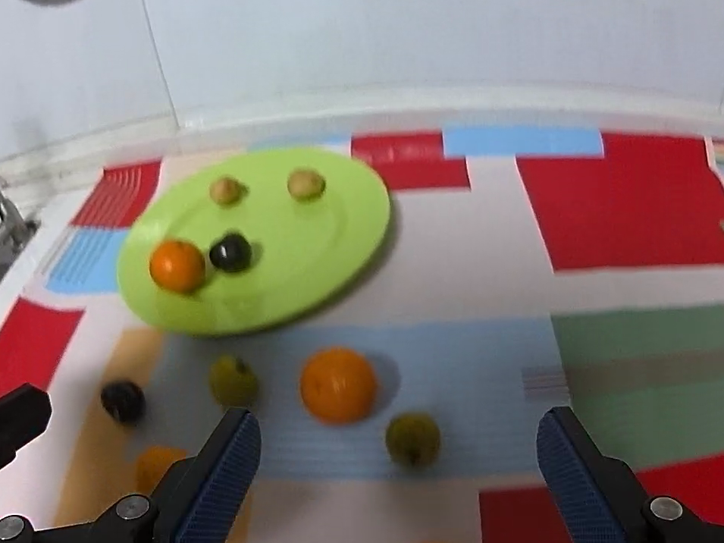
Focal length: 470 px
Once the picture is given a quarter turn to the right, is the dark fruit located at (230, 254) positioned lower or higher than the yellow-green fruit located at (415, 439)? higher
Rotate this image 180 degrees: would the dark fruit located at (230, 254) then appear higher than the yellow-green fruit located at (415, 439)? no
Would it be wrong to deny that the yellow-green fruit located at (415, 439) is to the right of the dark fruit located at (230, 254), from the camera's perspective? yes
Suppose a depth sensor read the dark fruit located at (230, 254) as exactly as far away as the yellow-green fruit located at (415, 439), and the reading for the yellow-green fruit located at (415, 439) was accurate. Was the reading for the dark fruit located at (230, 254) too high or too low? too low
If a background remover erased everything farther away than the nearer of the dark fruit located at (230, 254) and the yellow-green fruit located at (415, 439), would the dark fruit located at (230, 254) survive? no
